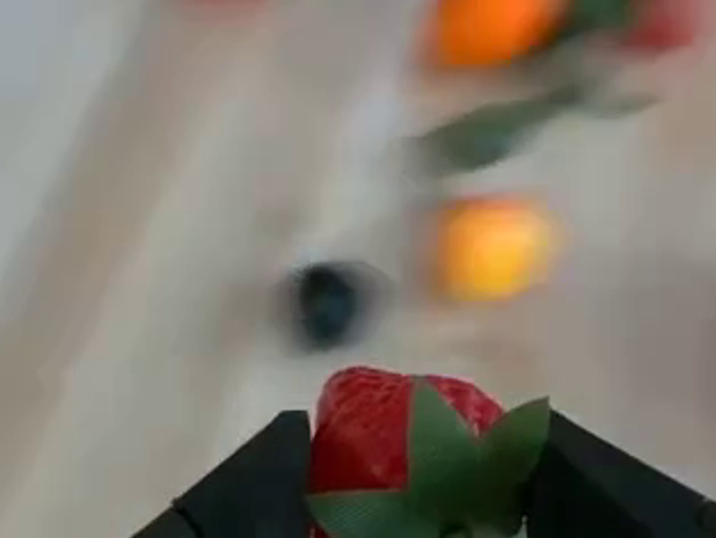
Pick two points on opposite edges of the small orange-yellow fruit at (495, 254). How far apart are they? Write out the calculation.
True span: about 2.9 cm
Endpoints: (495, 197), (495, 299)
Apparent span = 299 - 197 = 102 px
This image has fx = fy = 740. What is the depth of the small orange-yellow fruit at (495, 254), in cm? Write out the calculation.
Depth = focal length * true span / apparent span = 740 * 2.9 / 102 = 21.0 cm
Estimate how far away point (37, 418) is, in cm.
19.7
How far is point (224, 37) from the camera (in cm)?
24.0
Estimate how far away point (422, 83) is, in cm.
24.6
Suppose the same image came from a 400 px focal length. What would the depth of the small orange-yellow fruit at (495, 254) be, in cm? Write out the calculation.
Depth = focal length * true span / apparent span = 400 * 2.9 / 102 = 11.4 cm
